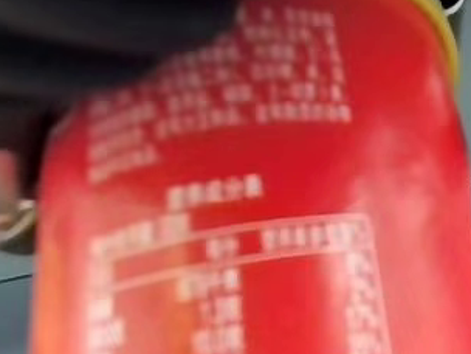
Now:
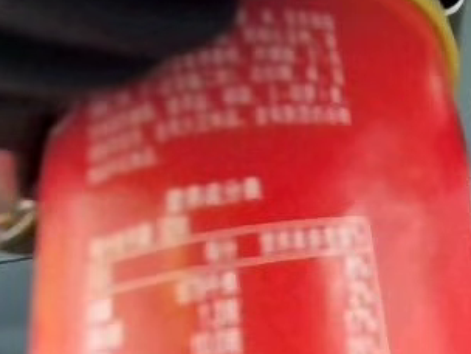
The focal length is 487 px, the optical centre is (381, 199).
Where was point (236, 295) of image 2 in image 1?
moved
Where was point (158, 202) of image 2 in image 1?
moved
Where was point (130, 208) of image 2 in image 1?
moved
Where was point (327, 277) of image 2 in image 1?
moved
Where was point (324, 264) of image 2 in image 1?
moved
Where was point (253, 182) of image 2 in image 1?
moved
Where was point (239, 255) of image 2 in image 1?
moved
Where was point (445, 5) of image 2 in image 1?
on the gripper
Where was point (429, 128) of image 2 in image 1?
on the gripper
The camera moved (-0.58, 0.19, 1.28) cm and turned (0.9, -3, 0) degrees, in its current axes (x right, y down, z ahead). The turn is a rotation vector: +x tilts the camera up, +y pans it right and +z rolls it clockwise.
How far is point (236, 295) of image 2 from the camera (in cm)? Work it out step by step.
Match in image 1: it moved, so can't triangulate
Depth ≈ 5.4 cm
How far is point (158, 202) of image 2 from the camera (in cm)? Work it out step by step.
Match in image 1: it moved, so can't triangulate
Depth ≈ 5.8 cm
